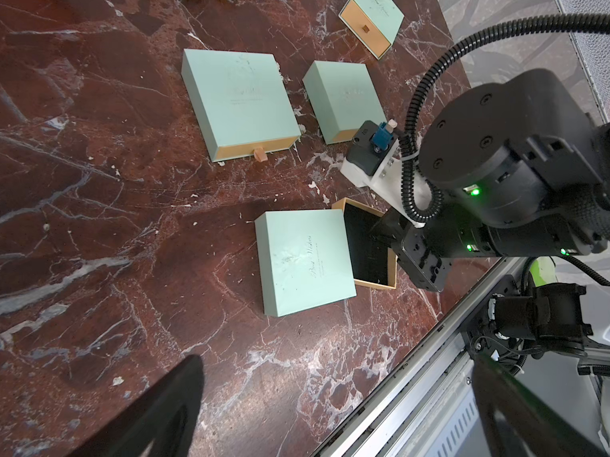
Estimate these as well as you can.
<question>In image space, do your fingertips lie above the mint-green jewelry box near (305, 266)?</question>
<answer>No.</answer>
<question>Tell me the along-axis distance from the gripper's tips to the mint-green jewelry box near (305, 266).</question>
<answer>Estimated 15.6 centimeters.</answer>
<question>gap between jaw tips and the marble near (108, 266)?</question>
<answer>The gap is 21.7 centimeters.</answer>
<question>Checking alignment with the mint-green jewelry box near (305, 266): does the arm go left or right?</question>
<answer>Should be left.</answer>
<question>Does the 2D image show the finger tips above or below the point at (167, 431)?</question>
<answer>In the 2D image, the finger tips are above the point at (167, 431).</answer>
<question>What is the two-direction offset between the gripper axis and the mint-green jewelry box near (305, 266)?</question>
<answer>It's 3.1 centimeters to the left and 7.4 centimeters down.</answer>
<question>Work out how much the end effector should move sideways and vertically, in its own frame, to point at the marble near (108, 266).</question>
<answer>The in-plane displacement from the gripper axis to the marble near (108, 266) amounts to 18.2 centimeters to the left and 4.1 centimeters down.</answer>
